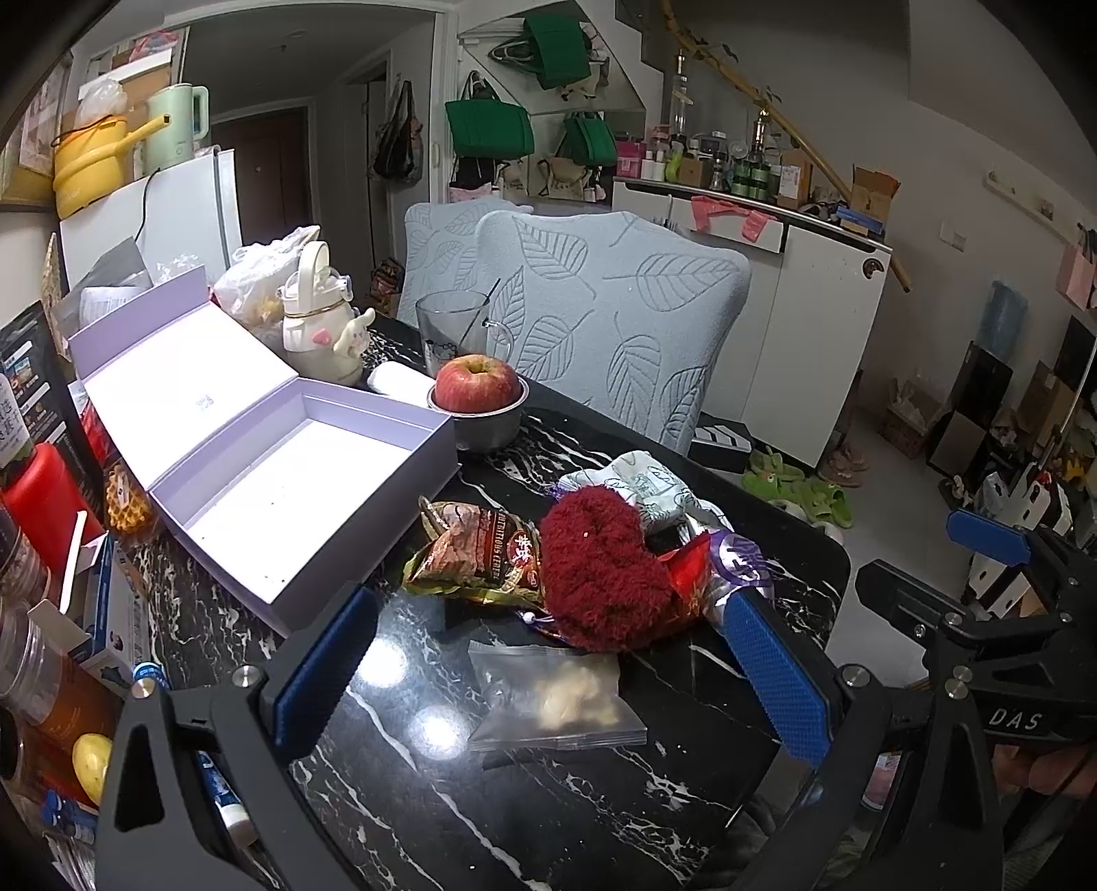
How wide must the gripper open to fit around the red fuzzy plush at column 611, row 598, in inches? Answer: 2.5 in
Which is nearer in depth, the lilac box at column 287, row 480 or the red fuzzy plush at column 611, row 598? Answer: the red fuzzy plush
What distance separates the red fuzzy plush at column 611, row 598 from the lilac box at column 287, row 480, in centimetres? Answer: 33.1 cm
